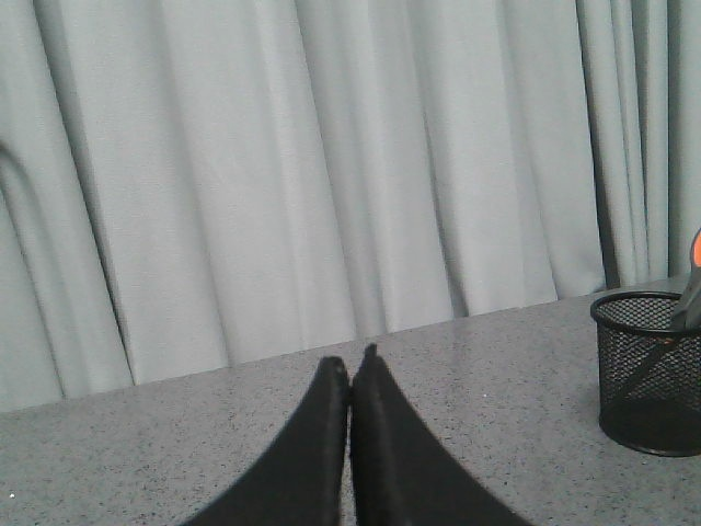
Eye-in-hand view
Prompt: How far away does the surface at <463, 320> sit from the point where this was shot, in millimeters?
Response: The camera is 697 millimeters from the surface at <463, 320>.

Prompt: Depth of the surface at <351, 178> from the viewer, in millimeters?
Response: Close to 656 millimeters.

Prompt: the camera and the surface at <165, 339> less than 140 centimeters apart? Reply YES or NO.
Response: YES

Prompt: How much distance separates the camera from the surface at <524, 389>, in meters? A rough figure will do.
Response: Looks like 0.51 meters.

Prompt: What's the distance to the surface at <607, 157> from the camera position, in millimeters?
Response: That's 754 millimeters.

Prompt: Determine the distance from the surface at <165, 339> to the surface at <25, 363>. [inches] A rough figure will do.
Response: approx 5 inches

